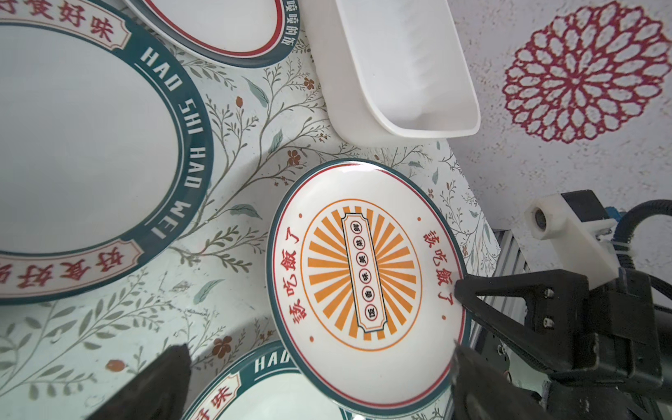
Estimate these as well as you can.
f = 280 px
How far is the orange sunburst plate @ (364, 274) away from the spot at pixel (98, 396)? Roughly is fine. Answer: 182 mm.
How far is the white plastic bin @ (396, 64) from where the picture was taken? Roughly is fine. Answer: 404 mm.
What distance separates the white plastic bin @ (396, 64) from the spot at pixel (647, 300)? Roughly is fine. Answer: 351 mm.
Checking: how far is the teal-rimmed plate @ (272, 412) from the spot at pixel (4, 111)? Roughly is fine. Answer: 249 mm.
